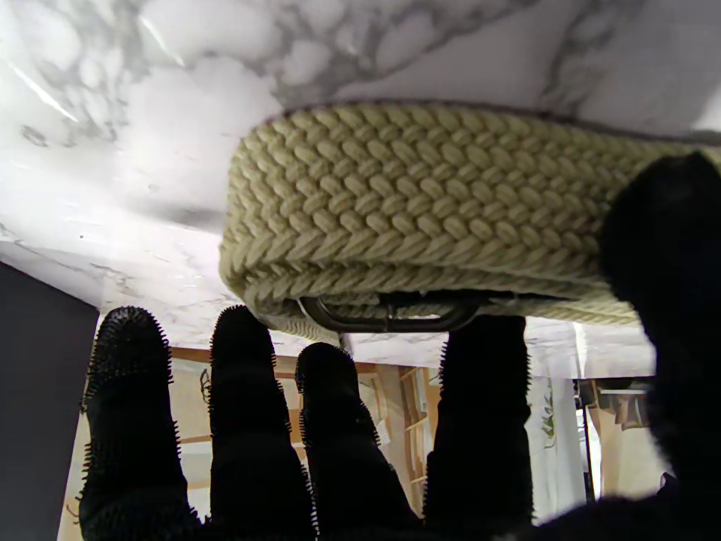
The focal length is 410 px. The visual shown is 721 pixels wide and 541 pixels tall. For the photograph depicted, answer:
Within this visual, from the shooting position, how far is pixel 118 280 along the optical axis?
211 mm

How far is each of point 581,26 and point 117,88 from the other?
84 millimetres

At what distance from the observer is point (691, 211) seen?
0.190 ft

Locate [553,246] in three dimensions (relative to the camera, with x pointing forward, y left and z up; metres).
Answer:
(0.071, -0.033, 0.004)

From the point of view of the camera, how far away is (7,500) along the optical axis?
7.58 inches

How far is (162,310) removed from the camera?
28.1 cm

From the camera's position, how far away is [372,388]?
0.889m

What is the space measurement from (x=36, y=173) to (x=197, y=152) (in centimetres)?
4.9

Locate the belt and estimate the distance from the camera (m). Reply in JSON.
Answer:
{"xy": [426, 217], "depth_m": 0.069}

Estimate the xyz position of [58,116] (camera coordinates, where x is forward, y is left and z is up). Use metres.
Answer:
(0.087, 0.065, 0.033)

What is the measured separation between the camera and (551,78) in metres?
0.076

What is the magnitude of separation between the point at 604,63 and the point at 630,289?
4.0 centimetres

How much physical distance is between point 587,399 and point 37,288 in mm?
2233

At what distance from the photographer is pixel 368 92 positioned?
0.235 ft

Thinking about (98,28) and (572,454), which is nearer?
(98,28)

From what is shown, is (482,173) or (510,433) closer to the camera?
(482,173)

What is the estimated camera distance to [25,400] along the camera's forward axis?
205mm

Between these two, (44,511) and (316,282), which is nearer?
(316,282)
